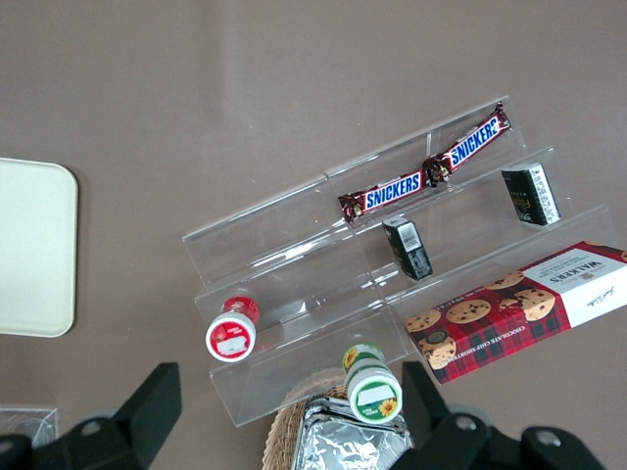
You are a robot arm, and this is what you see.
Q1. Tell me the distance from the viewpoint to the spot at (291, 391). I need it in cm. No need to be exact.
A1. 48

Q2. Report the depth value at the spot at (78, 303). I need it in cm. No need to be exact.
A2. 57

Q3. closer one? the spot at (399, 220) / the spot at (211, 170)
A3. spot at (399, 220)

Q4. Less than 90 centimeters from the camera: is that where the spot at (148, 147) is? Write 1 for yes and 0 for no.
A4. 1

